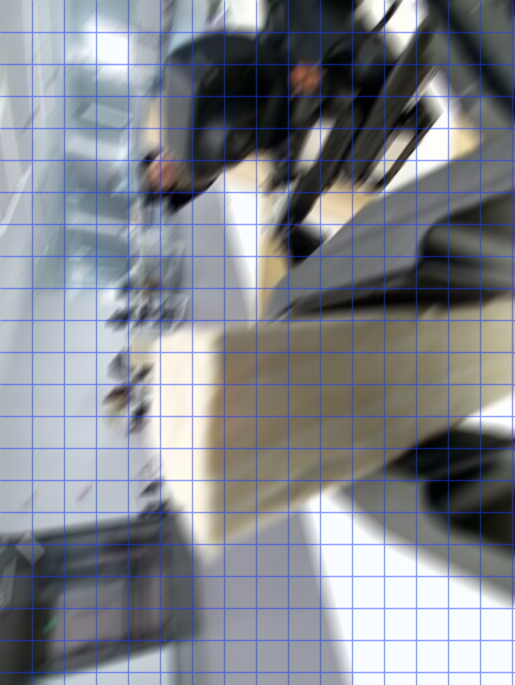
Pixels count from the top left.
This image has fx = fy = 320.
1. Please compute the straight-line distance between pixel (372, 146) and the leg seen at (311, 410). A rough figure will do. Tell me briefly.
6 inches or so.
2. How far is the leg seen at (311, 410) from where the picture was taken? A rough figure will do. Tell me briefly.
Around 2 inches.
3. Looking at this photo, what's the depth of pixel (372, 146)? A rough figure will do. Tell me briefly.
Roughly 6 inches from the viewpoint.
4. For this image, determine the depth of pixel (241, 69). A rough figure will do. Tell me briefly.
The camera is 6 inches from pixel (241, 69).
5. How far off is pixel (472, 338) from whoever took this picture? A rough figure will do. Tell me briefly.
3 inches or so.
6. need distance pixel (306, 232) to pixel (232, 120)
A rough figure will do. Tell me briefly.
Looks like 3 inches.
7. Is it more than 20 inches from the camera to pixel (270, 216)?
no
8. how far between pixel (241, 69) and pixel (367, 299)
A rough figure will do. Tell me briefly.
Somewhere around 6 inches.
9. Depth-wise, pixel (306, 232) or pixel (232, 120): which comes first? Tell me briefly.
Pixel (232, 120), by the look of it.
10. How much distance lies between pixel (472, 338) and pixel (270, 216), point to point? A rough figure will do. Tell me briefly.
My estimate is 6 inches.
